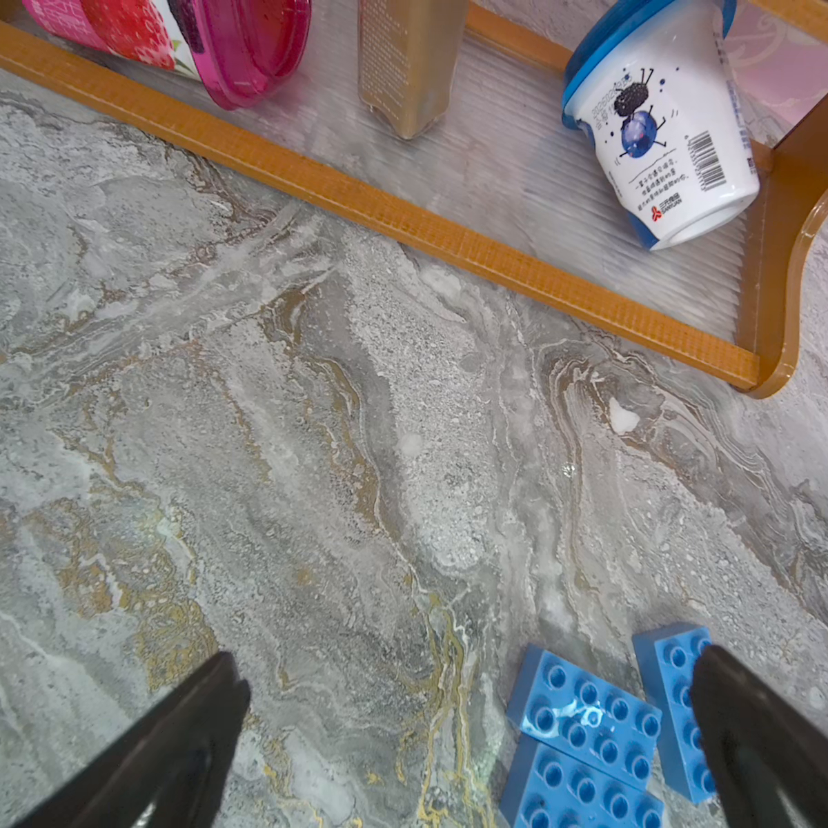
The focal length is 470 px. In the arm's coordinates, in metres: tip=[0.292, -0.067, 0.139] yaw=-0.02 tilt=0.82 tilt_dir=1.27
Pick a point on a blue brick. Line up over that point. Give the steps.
Blue brick: pixel (564, 708)
Spot straight below the gripper: (390, 614)
Offset right in the image ~ 0.074 m
Offset up in the image ~ -0.036 m
Image right, in the arm's axes = (cos(yaw), sin(yaw)) = (cos(-0.02), sin(-0.02)) = (1.000, -0.020)
Image up, in the arm's axes = (-sin(yaw), cos(yaw)) = (0.020, 1.000)
Move = offset right * image right + offset up * image up = 0.074 * (1.000, -0.020) + (-0.036) * (0.020, 1.000) = (0.073, -0.037) m
Target = tip + move = (0.292, -0.067) + (0.073, -0.037) = (0.365, -0.104) m
Length of the move = sqrt(0.073**2 + (-0.037)**2) = 0.082 m
Lined up to begin with (within 0.02 m)? 0.082 >= 0.02, so no
